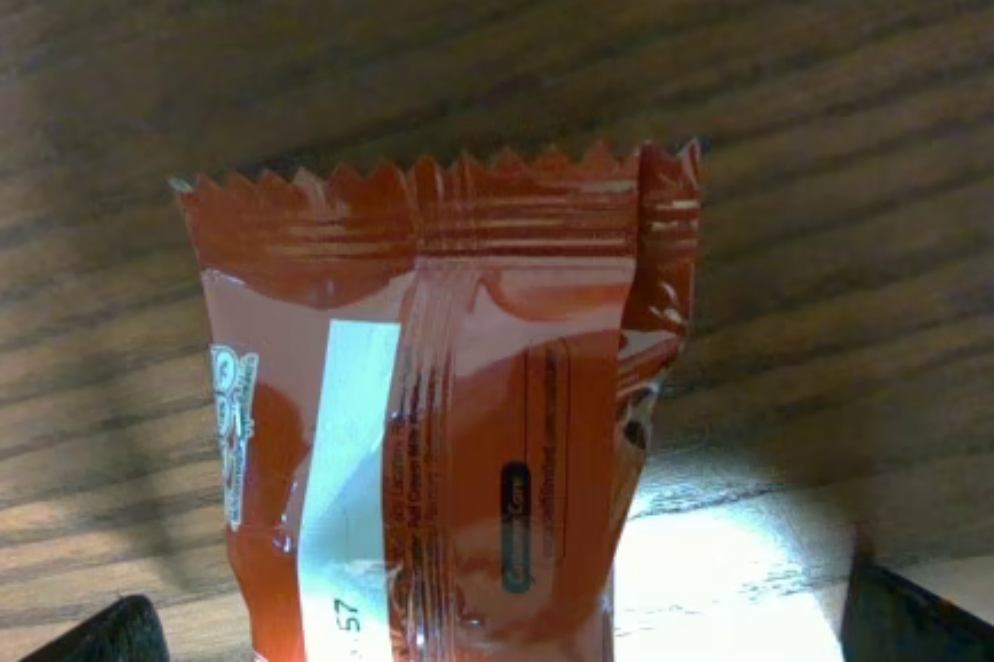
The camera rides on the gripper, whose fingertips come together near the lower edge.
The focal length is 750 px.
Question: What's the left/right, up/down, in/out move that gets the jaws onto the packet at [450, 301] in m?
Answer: left 0.003, up 0.050, back 0.009

